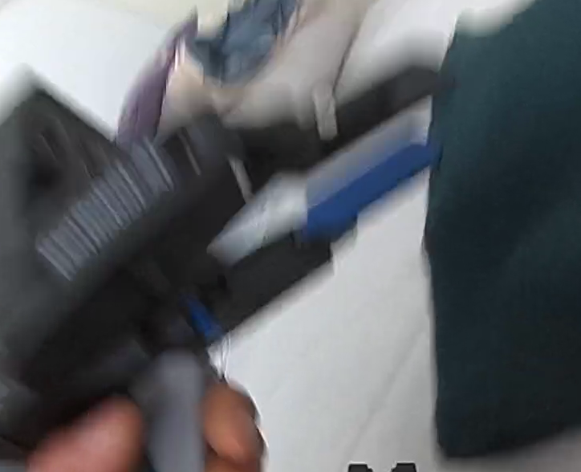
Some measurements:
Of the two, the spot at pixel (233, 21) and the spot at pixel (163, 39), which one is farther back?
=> the spot at pixel (163, 39)
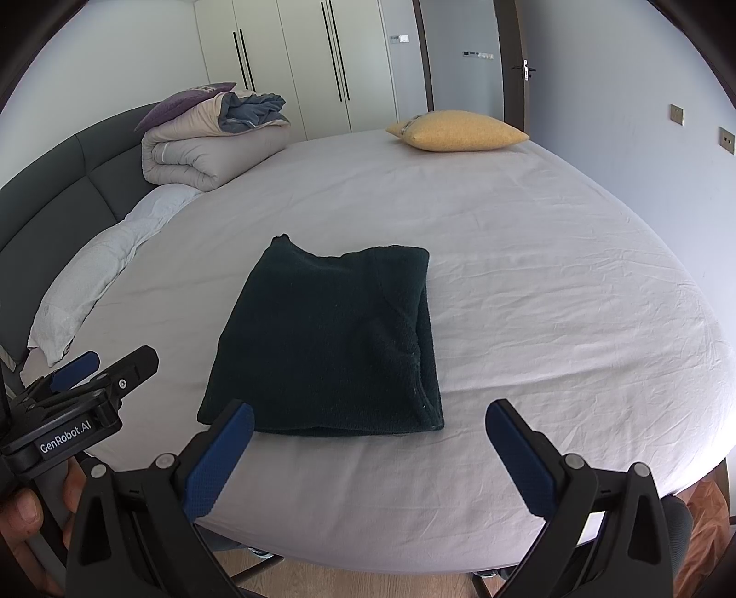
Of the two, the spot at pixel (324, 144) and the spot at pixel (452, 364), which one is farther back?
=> the spot at pixel (324, 144)
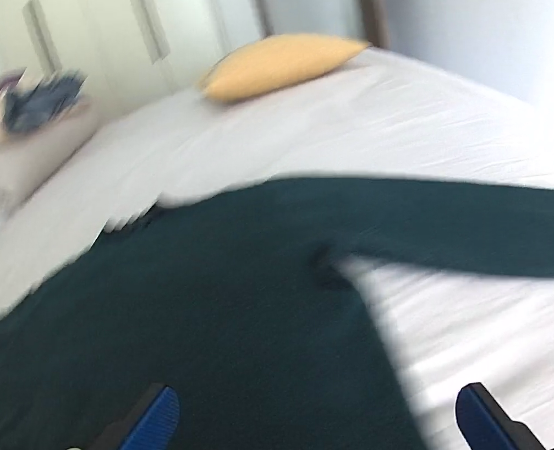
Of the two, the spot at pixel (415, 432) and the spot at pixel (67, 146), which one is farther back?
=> the spot at pixel (67, 146)
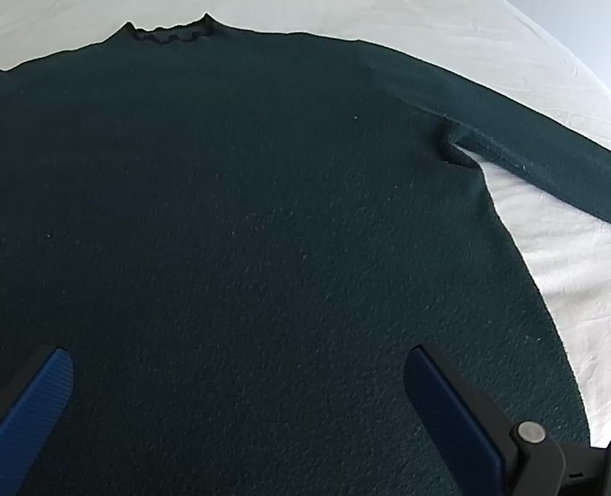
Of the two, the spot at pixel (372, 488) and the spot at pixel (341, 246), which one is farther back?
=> the spot at pixel (341, 246)
